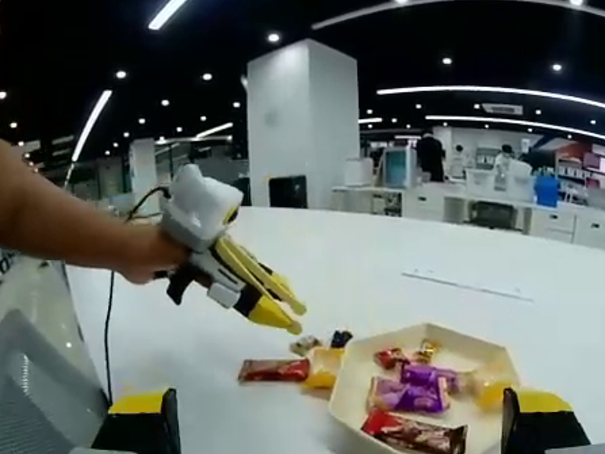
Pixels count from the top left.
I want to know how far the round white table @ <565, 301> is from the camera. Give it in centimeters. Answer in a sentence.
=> Seen from the camera, the round white table @ <565, 301> lies at a depth of 37.3 centimeters.
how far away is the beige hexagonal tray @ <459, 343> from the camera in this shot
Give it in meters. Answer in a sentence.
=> The beige hexagonal tray @ <459, 343> has a depth from the camera of 0.297 meters.
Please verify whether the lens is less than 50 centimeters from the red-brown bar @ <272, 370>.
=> Yes.
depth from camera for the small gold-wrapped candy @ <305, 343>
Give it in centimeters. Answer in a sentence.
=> From the viewpoint of this photo, the small gold-wrapped candy @ <305, 343> is 36.5 centimeters away.
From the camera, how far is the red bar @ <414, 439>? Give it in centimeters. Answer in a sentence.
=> The camera sees the red bar @ <414, 439> at a depth of 17.9 centimeters.
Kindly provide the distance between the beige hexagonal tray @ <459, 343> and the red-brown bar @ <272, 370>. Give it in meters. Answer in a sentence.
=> The real-world distance between the beige hexagonal tray @ <459, 343> and the red-brown bar @ <272, 370> is approximately 0.236 meters.
